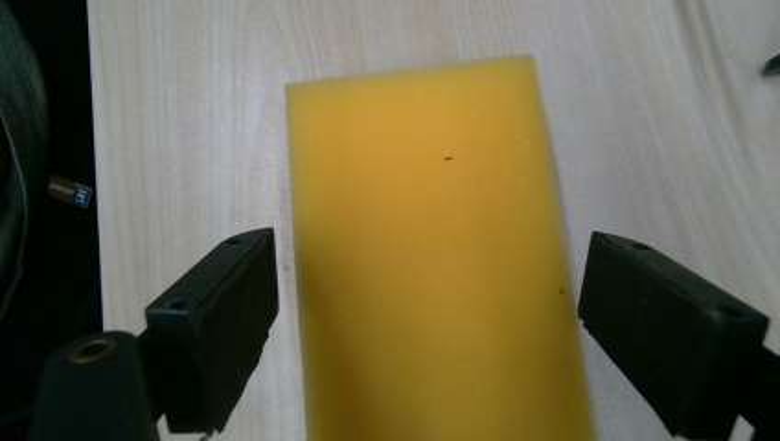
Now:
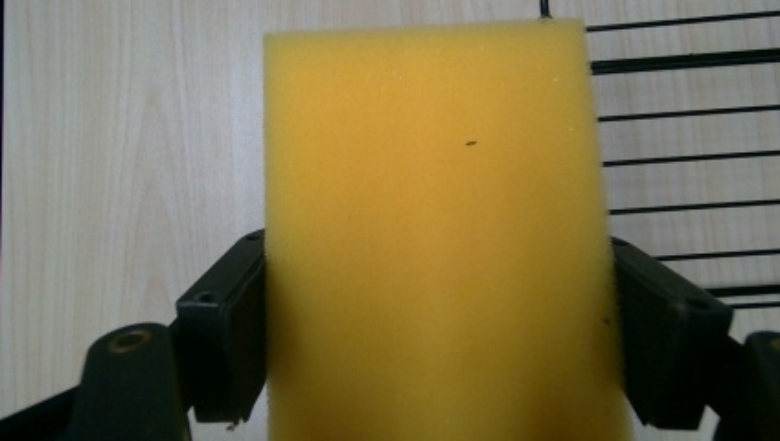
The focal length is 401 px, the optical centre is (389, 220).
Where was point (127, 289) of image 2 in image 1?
[238, 117]
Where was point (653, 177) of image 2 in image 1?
out of view
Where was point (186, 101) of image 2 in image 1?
out of view
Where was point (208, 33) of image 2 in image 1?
out of view
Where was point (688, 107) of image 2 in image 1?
out of view
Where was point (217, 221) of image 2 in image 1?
[339, 30]
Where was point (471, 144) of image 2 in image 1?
moved
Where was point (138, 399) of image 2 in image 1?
on the gripper
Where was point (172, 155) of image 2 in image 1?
out of view
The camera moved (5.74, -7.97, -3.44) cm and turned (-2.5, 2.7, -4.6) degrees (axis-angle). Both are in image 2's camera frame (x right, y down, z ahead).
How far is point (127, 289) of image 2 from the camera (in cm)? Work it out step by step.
Match in image 1: (238, 117)
Lens distortion: small
Without the rotation = (238, 117) rotated by (2.5, -2.7, 4.6) degrees = (224, 83)
Parallax in y = 83 − 289 = -206 px
Pixels from centre = 83 − 220 = -137 px
Depth = (focal length × move down − pixels from centre × move ahead) ÷ parallax = (401 × (-7.97) − (-137) × (-3.44)) ÷ (-206) = (-3195.97 − 471.28) ÷ (-206) = -3667.25 ÷ (-206) = 17.8 cm
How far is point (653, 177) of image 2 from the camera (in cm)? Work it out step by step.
Match in image 1: out of view, so can't triangulate
Depth by eye ≈ 17.8 cm
